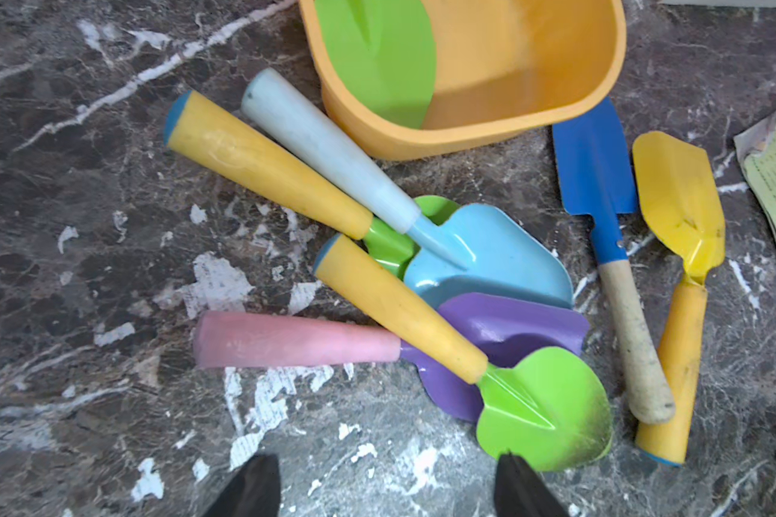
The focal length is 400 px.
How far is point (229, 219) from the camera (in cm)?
22.0
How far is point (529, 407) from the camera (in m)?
0.22
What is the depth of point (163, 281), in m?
0.21
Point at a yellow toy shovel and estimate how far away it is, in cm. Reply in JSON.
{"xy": [682, 210], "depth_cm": 25.7}
